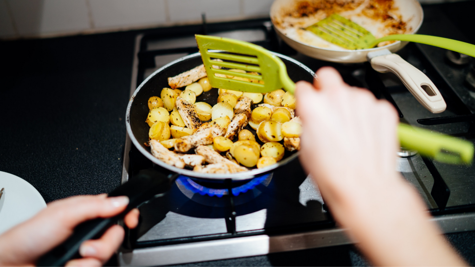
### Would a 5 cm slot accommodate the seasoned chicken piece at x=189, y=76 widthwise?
Yep.

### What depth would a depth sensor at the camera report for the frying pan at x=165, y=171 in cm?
45.3 cm.

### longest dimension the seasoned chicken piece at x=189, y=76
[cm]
9.3 cm.

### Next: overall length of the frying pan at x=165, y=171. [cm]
36.4 cm.

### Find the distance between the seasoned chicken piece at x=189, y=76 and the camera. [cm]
60.8 cm.

